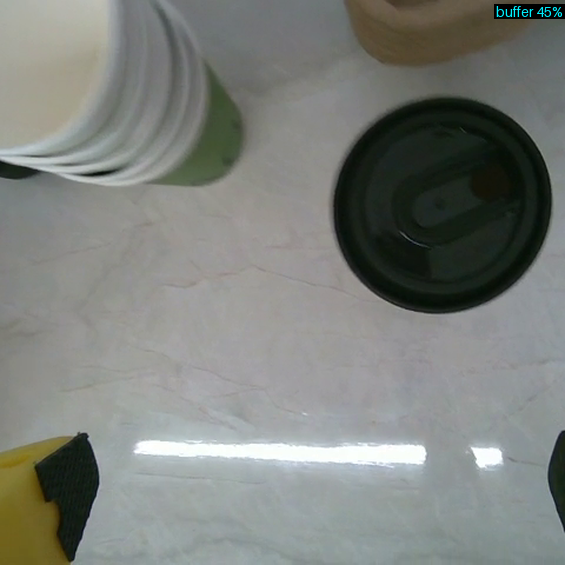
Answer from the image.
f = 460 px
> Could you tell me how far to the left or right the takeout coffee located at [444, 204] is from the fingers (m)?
0.049 right
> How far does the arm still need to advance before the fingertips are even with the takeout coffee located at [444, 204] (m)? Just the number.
0.110
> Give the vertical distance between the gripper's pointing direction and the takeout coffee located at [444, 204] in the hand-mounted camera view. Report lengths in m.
0.020 up
